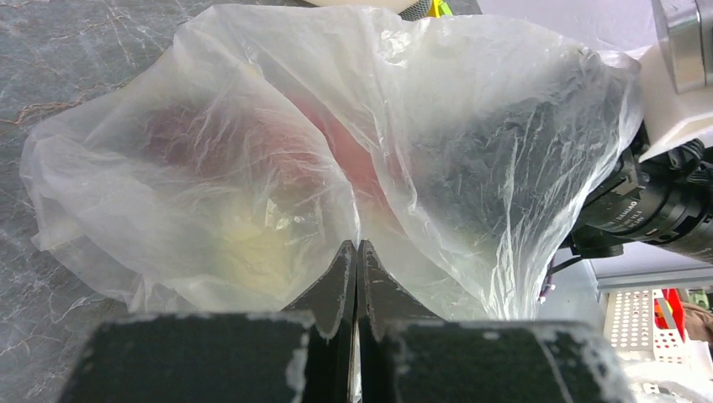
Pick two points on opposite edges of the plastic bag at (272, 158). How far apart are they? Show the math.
True size ≈ 27.5 cm
Endpoints: (24, 152), (610, 168)
Apparent size = √((610 − 24)² + (168 − 152)²) = 586 px
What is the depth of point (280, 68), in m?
0.20
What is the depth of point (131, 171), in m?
0.19
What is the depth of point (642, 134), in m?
0.17
